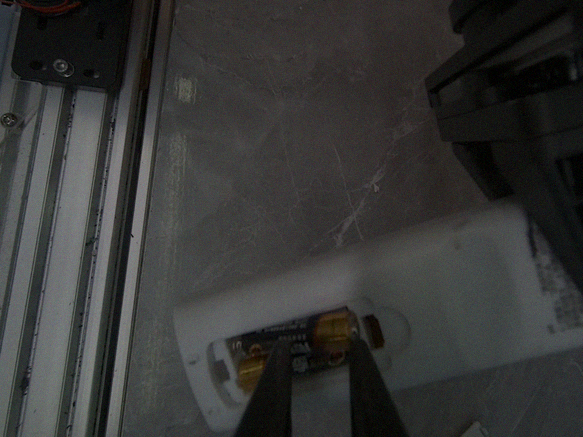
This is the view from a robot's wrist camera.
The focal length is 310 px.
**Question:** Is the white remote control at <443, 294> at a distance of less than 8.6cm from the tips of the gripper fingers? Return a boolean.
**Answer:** True

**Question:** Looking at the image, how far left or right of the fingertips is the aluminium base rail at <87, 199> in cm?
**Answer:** 18.2cm left

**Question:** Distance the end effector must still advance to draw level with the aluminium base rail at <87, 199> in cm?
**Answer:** 14.7cm

